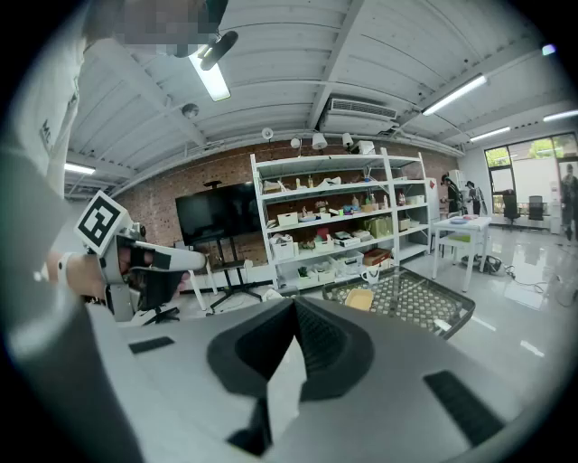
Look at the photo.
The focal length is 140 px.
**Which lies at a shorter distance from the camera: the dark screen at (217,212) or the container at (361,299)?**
The container is closer to the camera.

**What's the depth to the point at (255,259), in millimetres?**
Its depth is about 2335 millimetres.

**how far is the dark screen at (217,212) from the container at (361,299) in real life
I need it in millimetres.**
Just about 1904 millimetres.

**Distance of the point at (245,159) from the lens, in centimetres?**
216.8 centimetres, roughly.

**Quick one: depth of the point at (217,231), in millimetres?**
Roughly 1780 millimetres.

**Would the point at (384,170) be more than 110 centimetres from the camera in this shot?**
yep

